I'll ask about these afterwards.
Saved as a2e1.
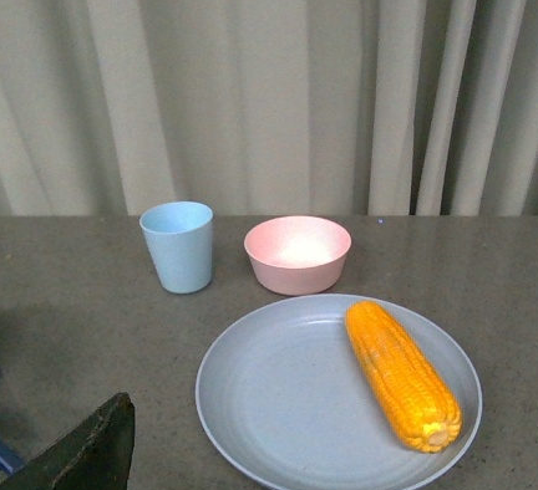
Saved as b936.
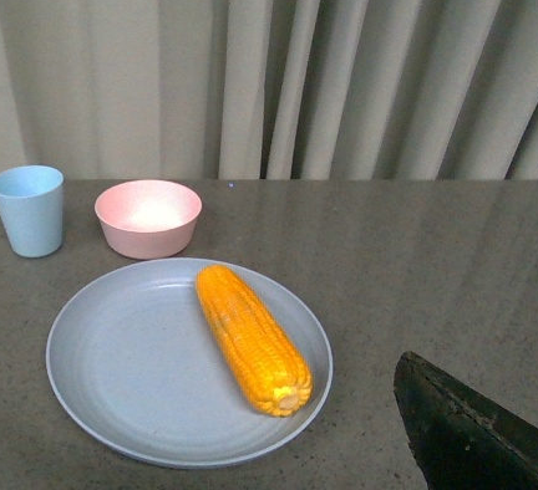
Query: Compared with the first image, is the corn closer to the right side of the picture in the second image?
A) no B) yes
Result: A
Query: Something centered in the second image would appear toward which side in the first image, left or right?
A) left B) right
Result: B
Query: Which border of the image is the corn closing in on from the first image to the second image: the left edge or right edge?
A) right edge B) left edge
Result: B
